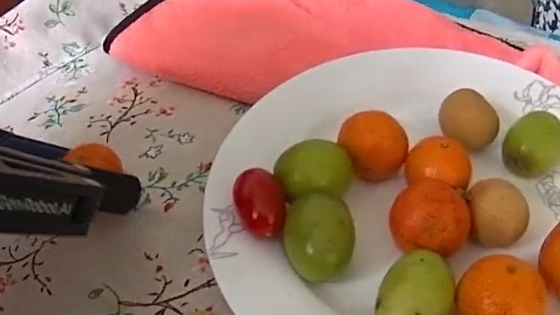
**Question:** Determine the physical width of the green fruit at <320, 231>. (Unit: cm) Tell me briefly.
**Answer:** 2.8 cm, roughly.

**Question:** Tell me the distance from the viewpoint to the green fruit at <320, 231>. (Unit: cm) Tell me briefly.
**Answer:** 20.5 cm from the camera.

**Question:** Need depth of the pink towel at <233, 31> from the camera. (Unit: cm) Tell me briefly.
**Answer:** 31.8 cm, roughly.

